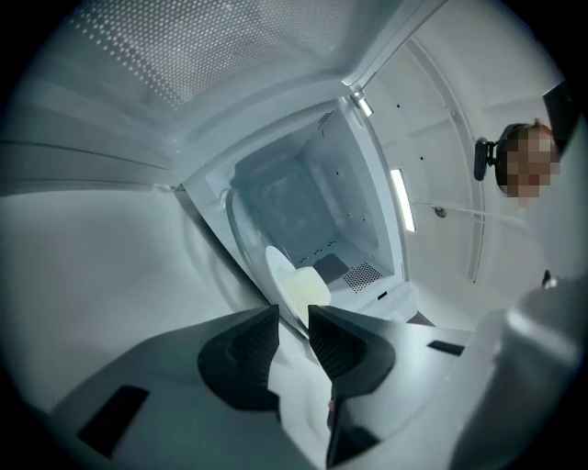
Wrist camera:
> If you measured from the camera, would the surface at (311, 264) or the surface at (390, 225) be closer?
the surface at (390, 225)
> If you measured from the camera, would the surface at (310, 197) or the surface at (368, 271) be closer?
the surface at (368, 271)
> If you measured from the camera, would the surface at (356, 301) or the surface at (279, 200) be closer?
the surface at (356, 301)
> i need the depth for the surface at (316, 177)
362 mm
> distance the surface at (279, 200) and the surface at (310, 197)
94 mm
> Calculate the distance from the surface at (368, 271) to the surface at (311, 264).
163 mm
